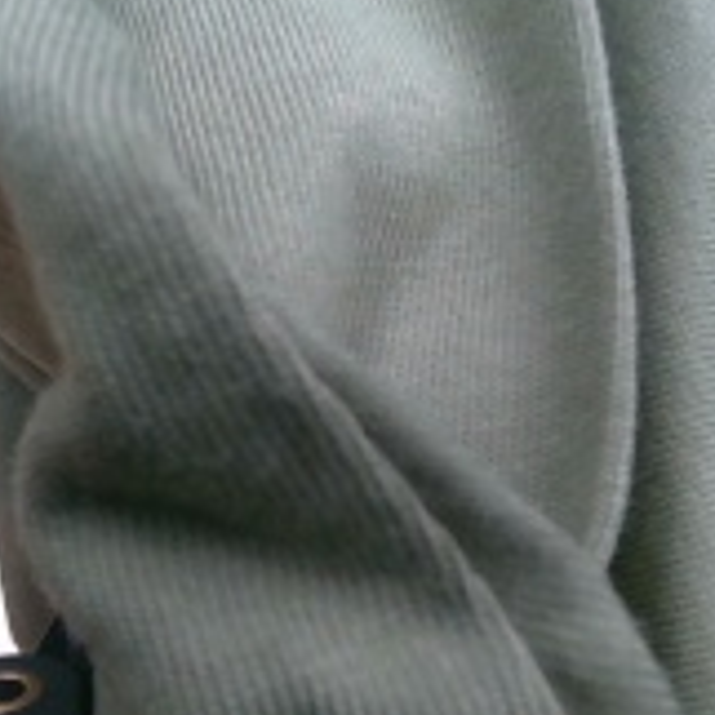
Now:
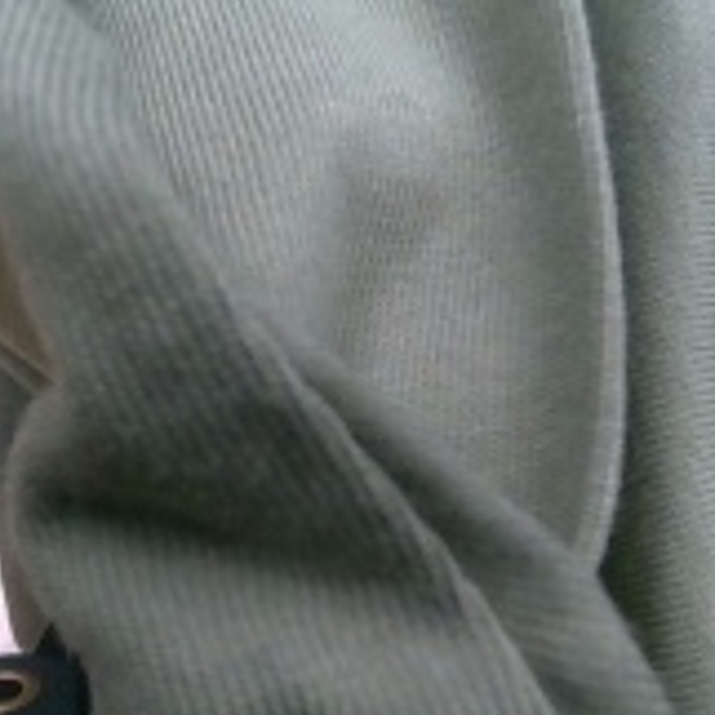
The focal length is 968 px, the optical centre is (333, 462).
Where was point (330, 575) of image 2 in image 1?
moved
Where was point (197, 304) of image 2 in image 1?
moved
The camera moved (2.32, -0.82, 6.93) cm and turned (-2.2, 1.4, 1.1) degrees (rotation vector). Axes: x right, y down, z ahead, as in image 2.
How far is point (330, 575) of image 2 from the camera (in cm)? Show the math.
Same point in image 1: it moved, so can't triangulate
Estimated depth ≈ 6.1 cm
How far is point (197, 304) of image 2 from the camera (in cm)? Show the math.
Same point in image 1: it moved, so can't triangulate
Estimated depth ≈ 5.9 cm
